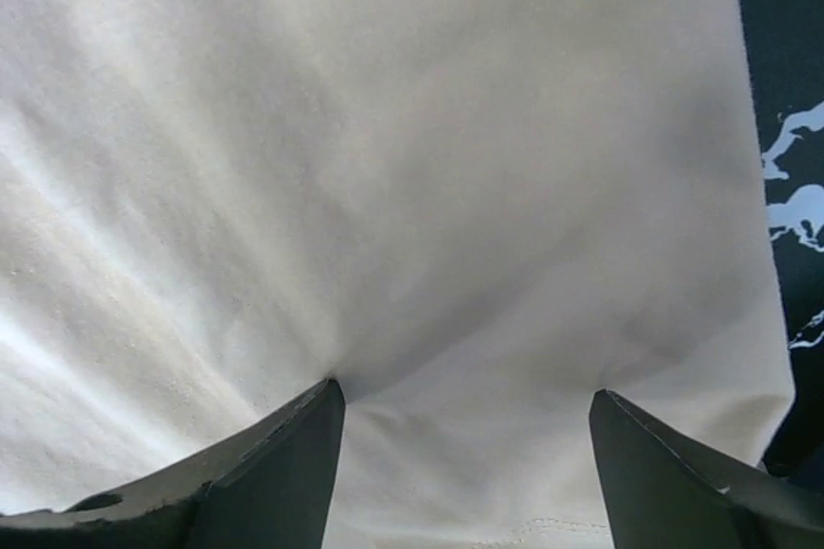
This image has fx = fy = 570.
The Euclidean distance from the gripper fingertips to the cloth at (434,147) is 0.065m.
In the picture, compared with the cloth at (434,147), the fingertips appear lower.
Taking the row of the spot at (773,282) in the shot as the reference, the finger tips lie below it.
